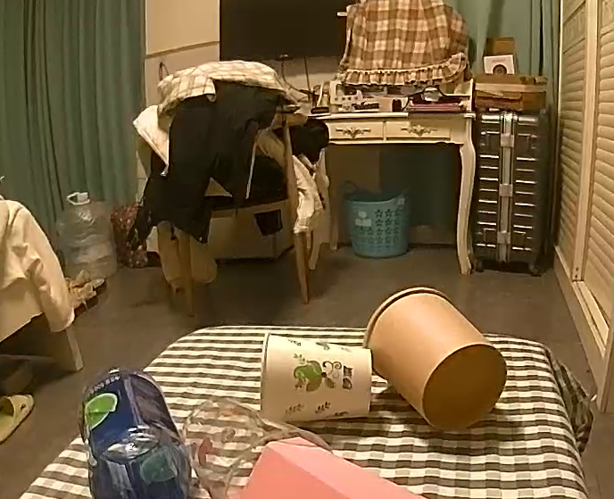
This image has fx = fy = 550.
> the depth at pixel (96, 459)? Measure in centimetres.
approximately 29.5 cm
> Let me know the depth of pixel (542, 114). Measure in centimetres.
approximately 220.6 cm
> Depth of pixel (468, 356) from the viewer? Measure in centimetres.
approximately 36.7 cm
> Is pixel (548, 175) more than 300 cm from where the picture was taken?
no
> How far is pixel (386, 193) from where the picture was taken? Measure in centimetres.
approximately 270.3 cm
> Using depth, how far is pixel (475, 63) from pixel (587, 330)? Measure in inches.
approximately 61.0 in
